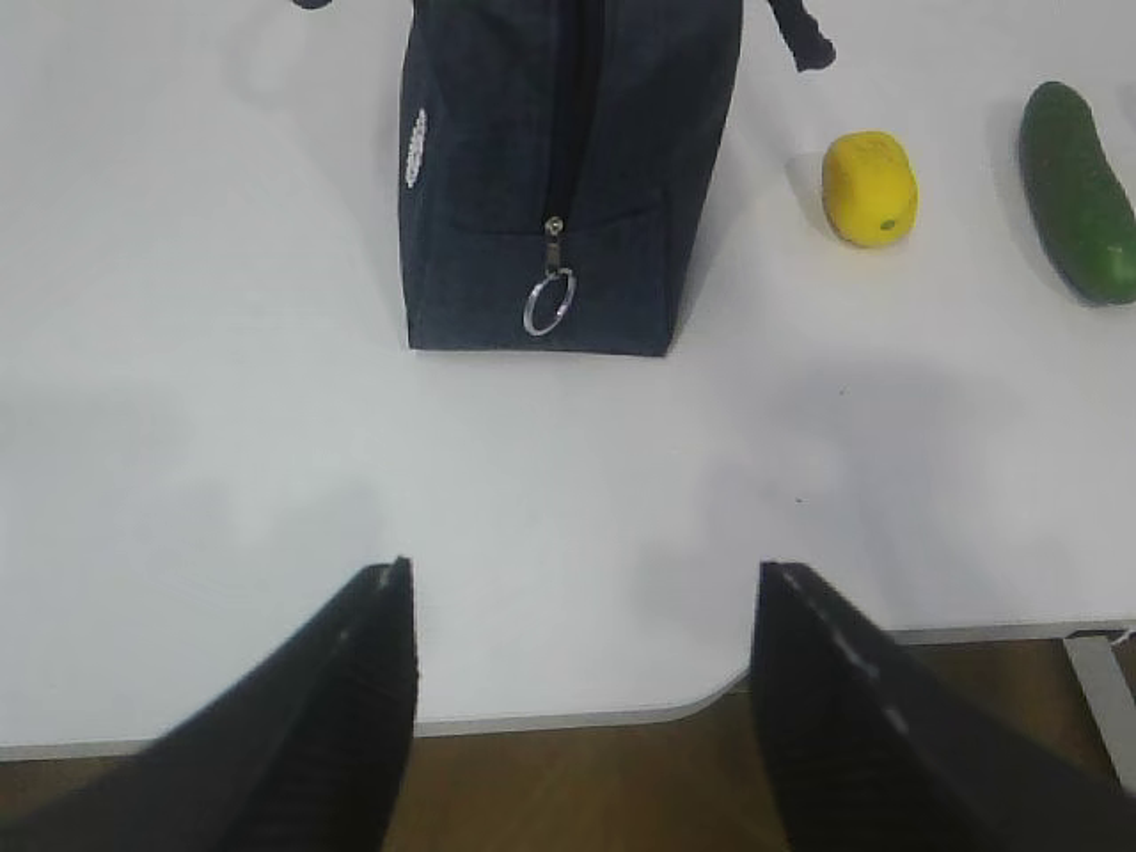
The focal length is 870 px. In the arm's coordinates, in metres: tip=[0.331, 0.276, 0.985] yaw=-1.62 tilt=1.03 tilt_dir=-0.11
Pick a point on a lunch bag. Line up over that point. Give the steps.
Lunch bag: at (560, 162)
Spot straight below the gripper: below the picture
Offset right in the picture ~ 0.002 m
Offset up in the picture ~ 0.217 m
Picture right, in the arm's axes = (cos(yaw), sin(yaw)) = (cos(-1.62), sin(-1.62)) = (-0.049, -0.999)
Picture up, in the arm's axes = (-sin(yaw), cos(yaw)) = (0.999, -0.049)
Move = offset right * picture right + offset up * picture up = 0.002 * (-0.049, -0.999) + 0.217 * (0.999, -0.049) = (0.217, -0.013) m
Target = tip + move = (0.331, 0.276) + (0.217, -0.013) = (0.548, 0.263) m
Length of the move = sqrt(0.217**2 + (-0.013)**2) = 0.217 m
Lined up before moving (within 0.02 m)? 0.217 >= 0.02, so no
